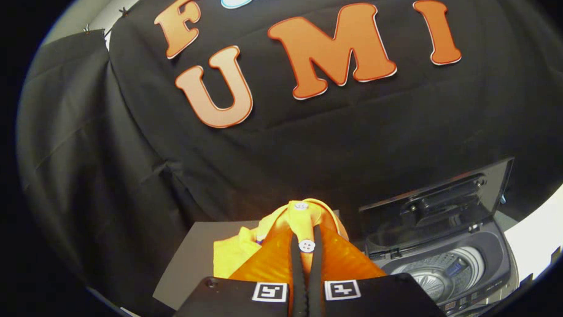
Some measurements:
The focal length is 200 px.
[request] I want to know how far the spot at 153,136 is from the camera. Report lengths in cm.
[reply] 84.6
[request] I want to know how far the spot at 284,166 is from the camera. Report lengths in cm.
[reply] 84.2
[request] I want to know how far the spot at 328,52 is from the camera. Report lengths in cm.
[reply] 56.2
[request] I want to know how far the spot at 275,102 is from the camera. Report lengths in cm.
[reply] 69.5
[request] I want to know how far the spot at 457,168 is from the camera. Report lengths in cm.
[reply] 70.7
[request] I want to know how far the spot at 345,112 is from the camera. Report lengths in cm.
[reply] 67.5
